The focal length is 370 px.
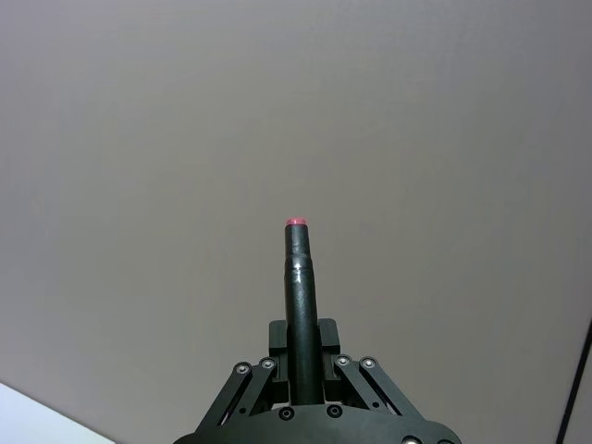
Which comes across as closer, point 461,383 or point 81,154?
point 461,383

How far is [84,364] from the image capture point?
390 millimetres

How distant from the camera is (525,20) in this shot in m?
0.245

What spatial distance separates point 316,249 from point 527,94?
0.612ft

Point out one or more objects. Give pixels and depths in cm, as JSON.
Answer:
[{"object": "pen", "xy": [301, 286], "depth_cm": 16.0}]

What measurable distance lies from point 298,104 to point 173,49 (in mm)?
138

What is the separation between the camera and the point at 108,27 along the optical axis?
1.187ft

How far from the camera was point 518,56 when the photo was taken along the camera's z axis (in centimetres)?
24.7

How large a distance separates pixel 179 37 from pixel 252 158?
0.451 feet

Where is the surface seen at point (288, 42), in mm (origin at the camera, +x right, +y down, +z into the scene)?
(-5, -151, 303)

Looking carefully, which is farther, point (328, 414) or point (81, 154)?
point (81, 154)

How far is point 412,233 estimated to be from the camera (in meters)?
0.276

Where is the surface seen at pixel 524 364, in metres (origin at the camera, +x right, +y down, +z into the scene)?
(0.160, 0.099, 0.251)

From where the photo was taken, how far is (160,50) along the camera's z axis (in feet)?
1.130

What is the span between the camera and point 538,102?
0.244 meters

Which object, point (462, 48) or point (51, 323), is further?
point (51, 323)

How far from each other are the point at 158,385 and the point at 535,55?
42.0cm

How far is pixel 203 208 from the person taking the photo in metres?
0.337
